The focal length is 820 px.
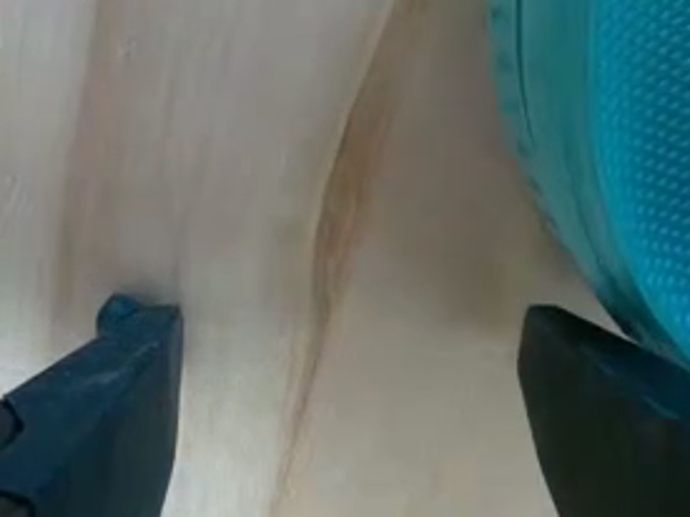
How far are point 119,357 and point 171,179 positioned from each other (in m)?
0.02

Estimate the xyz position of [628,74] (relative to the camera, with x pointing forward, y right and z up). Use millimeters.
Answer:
(90, 31, 20)

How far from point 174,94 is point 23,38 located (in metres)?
0.02

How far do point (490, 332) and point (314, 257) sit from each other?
27 millimetres

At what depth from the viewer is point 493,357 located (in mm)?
116

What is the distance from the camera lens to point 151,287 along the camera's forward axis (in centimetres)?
10.2

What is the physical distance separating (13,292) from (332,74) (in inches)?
1.87

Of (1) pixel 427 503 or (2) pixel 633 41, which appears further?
(1) pixel 427 503

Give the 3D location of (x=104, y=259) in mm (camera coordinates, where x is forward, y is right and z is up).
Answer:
(99, -30, 0)

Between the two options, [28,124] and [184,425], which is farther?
[184,425]

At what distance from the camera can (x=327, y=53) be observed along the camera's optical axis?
0.09 metres

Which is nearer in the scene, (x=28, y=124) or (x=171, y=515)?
(x=28, y=124)

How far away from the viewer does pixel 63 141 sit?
0.301 ft

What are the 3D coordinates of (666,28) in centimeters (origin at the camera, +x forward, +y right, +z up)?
(8.9, 3.5, 2.5)

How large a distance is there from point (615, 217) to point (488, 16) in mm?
27

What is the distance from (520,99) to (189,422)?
6.1cm

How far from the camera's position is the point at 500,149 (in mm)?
100

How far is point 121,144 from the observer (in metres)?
0.09

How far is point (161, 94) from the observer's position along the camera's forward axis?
0.301 ft

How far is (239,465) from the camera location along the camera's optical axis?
0.12 m

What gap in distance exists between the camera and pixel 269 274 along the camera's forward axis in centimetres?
10.4
